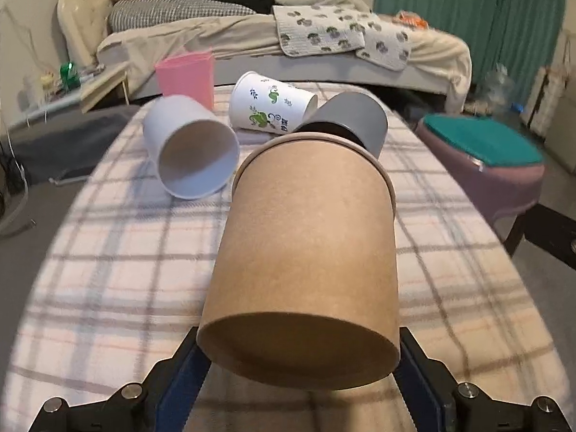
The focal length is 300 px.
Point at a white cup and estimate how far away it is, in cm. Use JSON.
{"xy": [190, 151], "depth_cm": 23.8}
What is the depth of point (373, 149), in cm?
21.1
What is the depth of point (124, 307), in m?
0.17
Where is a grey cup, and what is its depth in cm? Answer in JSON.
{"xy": [353, 123], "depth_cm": 20.0}
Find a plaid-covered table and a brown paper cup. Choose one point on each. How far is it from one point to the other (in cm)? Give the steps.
Plaid-covered table: at (118, 262), depth ~ 19.0 cm
Brown paper cup: at (305, 257), depth ~ 8.3 cm
Gap across the image ~ 13.5 cm
Depth gap = 19.0 - 8.3 = 10.7 cm
Straight-line distance = sqrt(gap across the image**2 + depth gap**2) = sqrt(13.5**2 + 10.7**2) = 17.2 cm
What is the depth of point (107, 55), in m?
0.95
